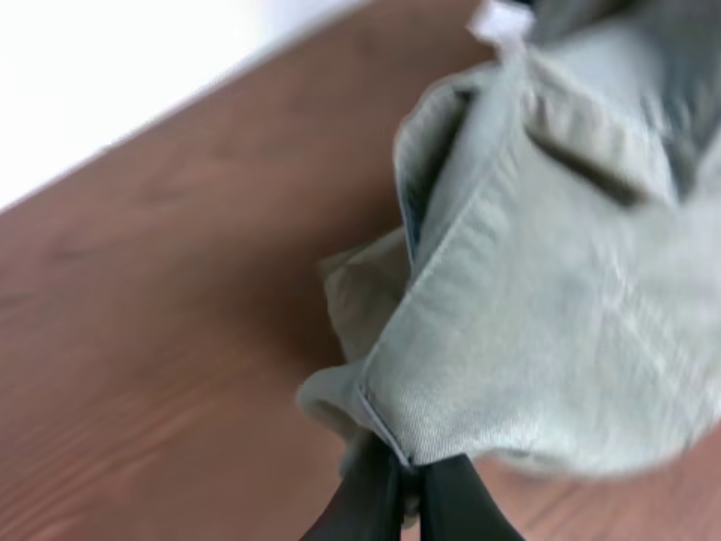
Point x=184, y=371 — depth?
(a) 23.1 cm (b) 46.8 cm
(b)

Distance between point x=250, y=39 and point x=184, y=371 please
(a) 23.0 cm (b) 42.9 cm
(b)

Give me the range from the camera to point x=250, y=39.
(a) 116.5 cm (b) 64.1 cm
(b)

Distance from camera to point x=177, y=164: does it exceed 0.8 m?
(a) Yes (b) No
(b)

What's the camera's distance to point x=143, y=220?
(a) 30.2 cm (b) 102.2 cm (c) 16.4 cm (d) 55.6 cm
(d)

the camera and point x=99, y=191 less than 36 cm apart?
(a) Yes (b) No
(b)

